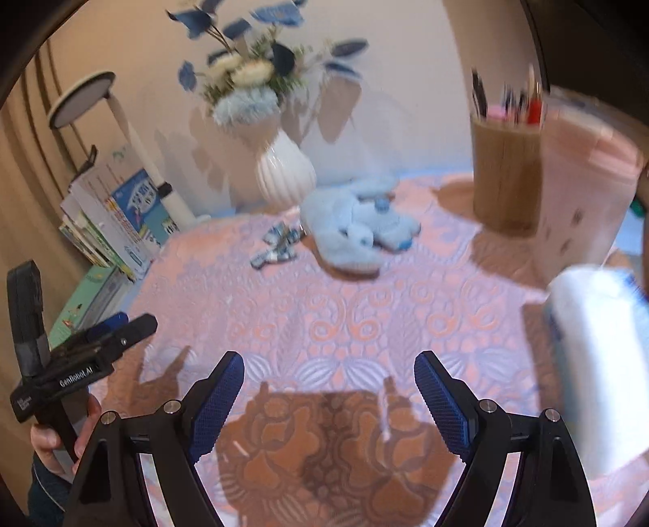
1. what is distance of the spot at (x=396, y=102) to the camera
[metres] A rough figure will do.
0.30 m.
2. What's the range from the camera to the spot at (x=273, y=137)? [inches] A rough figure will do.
12 in.
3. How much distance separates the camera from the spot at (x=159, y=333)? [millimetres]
285 mm.
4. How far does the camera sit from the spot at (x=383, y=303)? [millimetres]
211 mm.
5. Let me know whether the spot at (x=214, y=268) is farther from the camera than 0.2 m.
Yes.
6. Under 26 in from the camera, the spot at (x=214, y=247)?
Yes.
